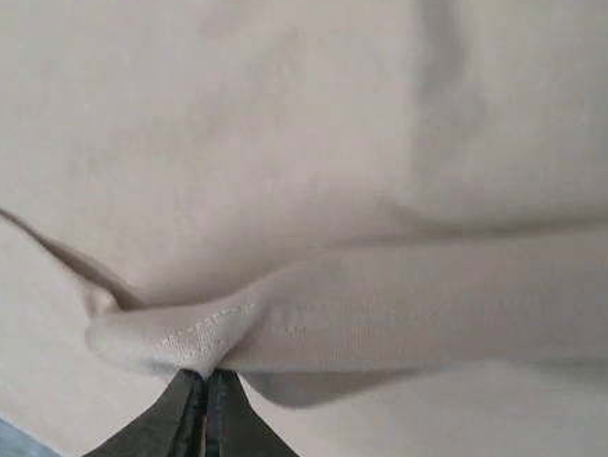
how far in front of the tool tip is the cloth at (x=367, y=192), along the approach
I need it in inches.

~2.1 in

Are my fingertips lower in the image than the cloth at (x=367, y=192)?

Yes

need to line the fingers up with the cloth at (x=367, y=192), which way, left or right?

Right

